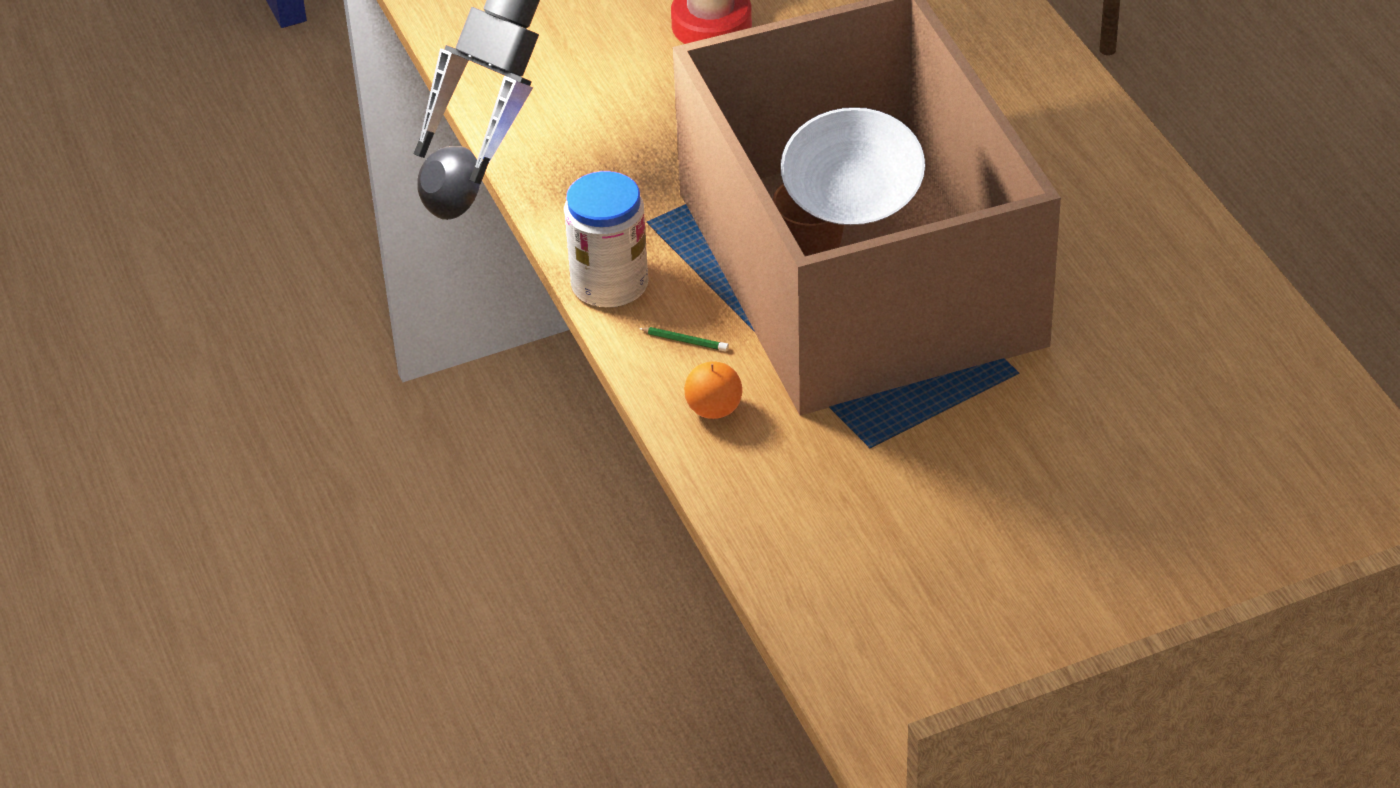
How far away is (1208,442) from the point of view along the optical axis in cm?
317.6

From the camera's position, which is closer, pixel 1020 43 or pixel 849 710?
pixel 849 710

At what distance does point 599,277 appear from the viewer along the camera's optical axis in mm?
3320

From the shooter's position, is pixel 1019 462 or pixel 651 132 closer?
pixel 1019 462

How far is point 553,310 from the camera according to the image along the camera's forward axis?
4.50m

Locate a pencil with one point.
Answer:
[686, 338]

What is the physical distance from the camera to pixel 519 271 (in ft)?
14.49

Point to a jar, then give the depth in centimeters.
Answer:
(606,239), 327.8 centimeters

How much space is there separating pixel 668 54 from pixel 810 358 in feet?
2.18

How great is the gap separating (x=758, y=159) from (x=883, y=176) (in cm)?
25.3

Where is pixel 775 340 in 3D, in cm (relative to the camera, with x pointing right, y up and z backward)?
(8.3, 5.9, -324.1)

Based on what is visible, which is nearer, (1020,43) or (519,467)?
(1020,43)

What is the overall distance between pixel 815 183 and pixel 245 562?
1313 mm

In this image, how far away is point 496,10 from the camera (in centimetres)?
329.4

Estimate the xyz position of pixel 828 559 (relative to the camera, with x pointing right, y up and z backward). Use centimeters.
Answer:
(13.4, -17.3, -307.3)

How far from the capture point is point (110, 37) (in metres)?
5.11

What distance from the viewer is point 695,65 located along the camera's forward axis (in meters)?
3.35

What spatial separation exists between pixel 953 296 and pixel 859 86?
390 millimetres

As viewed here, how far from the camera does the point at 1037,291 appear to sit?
10.569ft
